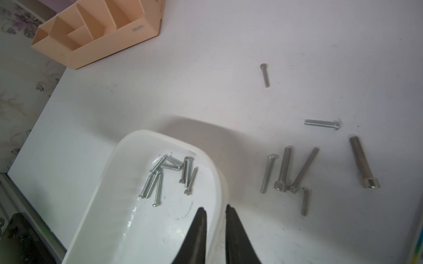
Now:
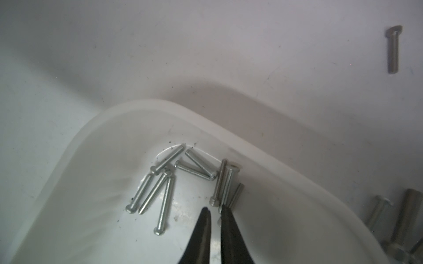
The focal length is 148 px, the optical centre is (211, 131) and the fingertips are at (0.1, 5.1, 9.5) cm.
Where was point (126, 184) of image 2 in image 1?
[137, 182]
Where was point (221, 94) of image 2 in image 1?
[183, 122]
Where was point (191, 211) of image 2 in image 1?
[172, 191]
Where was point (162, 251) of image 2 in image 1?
[158, 217]
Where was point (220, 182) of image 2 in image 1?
[184, 169]
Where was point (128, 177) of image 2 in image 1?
[138, 178]
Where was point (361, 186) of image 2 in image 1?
[260, 152]
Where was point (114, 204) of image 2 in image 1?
[132, 194]
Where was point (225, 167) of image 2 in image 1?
[186, 160]
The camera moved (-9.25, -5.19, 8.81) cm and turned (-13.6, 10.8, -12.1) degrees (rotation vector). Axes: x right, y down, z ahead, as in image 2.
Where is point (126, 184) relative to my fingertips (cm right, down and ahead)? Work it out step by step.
In image 1: (137, 182)
Lens distortion: small
Corrected for the turn = (137, 182) rotated by (13.6, -10.8, 12.1) degrees = (96, 128)
Shift in y = 128 − 184 = -56 px
Pixels from centre = 128 − 131 = -3 px
Depth = (focal length × move down − pixels from centre × move ahead) ÷ shift = (148 × (-5.19) − (-3) × 8.81) ÷ (-56) = (-768.12 − (-26.43)) ÷ (-56) = -741.69 ÷ (-56) = 13.2 cm
Right of the camera ≈ -7.6 cm
Down from the camera ≈ 4.4 cm
Offset = (right, down, depth) − fingertips = (-7.6, 4.4, 13.2) − (0.1, 5.1, 9.5) = (-7.7, -0.7, 3.7) cm
If I closed now, would that point be between the fingertips? no
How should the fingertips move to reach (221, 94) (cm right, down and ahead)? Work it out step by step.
In image 1: (183, 122)
Lens distortion: small
Corrected for the turn = (183, 122) rotated by (13.6, -10.8, 12.1) degrees = (157, 75)
Shift in x = 157 − 221 = -64 px
Pixels from centre = 157 − 211 = -54 px
Depth = (focal length × move right − pixels from centre × move ahead) ÷ shift = (148 × (-9.25) − (-54) × 8.81) ÷ (-64) = (-1369 − (-475.74)) ÷ (-64) = -893.26 ÷ (-64) = 14.0 cm
Right of the camera ≈ 1.0 cm
Down from the camera ≈ -3.3 cm
Offset = (right, down, depth) − fingertips = (1.0, -3.3, 14.0) − (0.1, 5.1, 9.5) = (0.9, -8.4, 4.5) cm
If I closed now, would that point be between the fingertips? no
